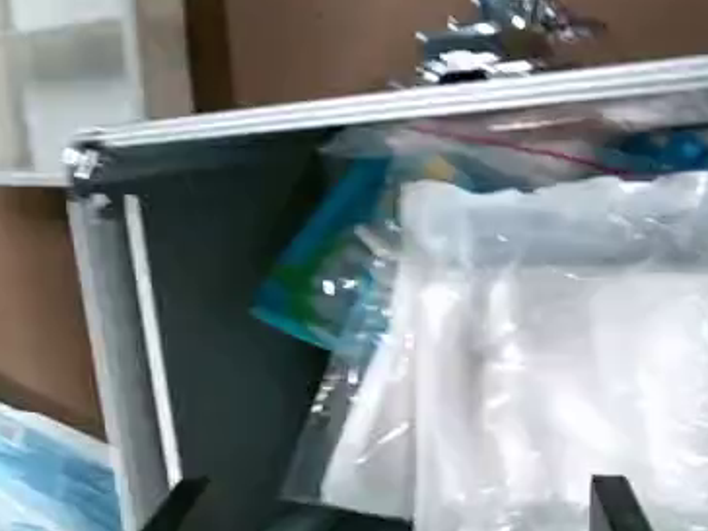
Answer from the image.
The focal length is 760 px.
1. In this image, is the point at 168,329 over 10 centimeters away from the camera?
yep
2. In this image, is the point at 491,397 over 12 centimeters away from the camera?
yep
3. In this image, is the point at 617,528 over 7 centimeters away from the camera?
yep
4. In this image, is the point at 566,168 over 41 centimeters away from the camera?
nope
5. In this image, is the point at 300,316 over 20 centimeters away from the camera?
yep
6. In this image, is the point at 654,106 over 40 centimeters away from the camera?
nope
